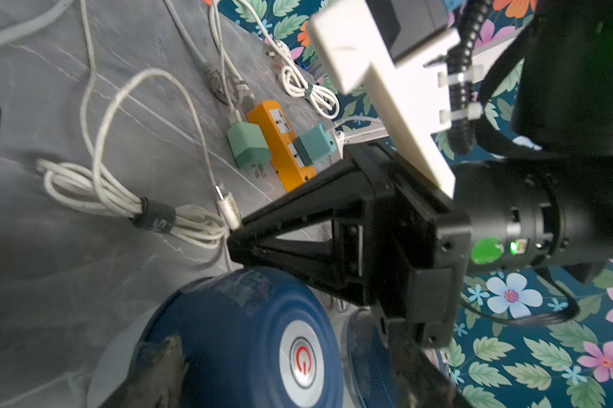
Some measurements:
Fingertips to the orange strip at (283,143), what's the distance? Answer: Approx. 0.293 m
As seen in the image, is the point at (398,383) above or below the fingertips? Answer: Below
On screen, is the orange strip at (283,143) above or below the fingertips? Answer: Above
